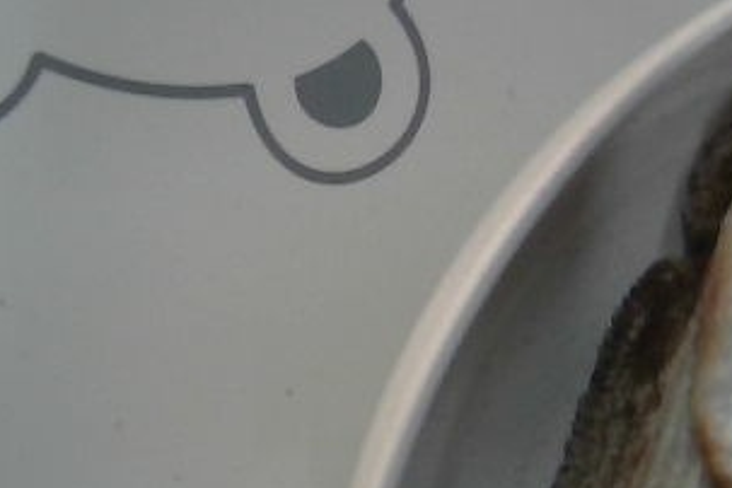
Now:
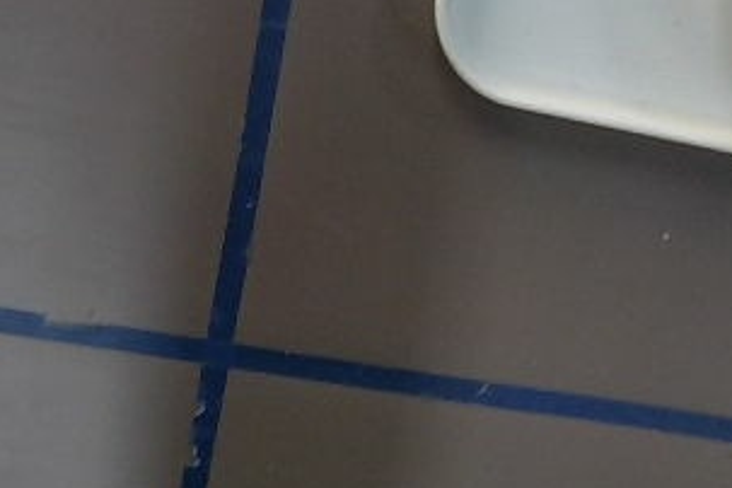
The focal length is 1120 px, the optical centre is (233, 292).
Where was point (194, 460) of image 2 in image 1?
out of view
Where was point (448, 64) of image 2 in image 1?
out of view
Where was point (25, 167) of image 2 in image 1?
out of view
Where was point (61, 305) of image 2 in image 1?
out of view
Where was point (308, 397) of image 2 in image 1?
out of view
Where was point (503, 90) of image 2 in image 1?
out of view
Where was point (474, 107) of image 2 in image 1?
out of view
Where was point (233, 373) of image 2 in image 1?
out of view
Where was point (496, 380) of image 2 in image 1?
out of view
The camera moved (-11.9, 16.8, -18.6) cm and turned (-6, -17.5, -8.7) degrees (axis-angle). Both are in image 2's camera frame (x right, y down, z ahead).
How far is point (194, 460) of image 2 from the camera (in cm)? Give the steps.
In image 1: out of view, so can't triangulate
Depth: about 42.8 cm
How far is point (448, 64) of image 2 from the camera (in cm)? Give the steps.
In image 1: out of view, so can't triangulate
Depth: about 39.5 cm
